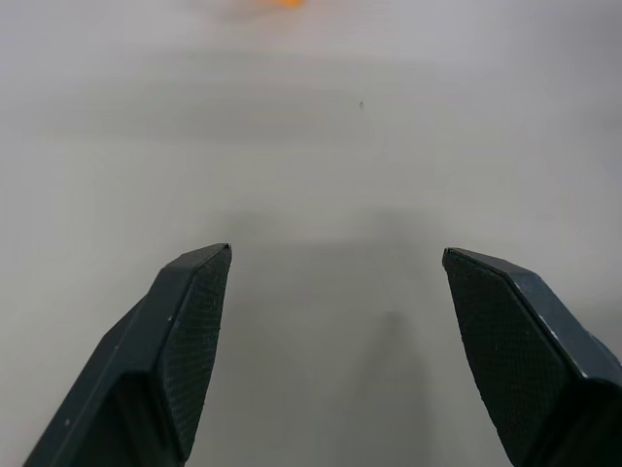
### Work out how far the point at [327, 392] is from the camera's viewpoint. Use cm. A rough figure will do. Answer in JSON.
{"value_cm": 10}

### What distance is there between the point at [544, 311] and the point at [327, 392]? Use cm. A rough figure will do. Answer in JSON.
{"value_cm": 5}

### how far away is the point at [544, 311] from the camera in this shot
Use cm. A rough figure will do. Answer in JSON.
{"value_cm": 6}

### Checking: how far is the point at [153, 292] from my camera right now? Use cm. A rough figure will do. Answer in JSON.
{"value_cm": 7}

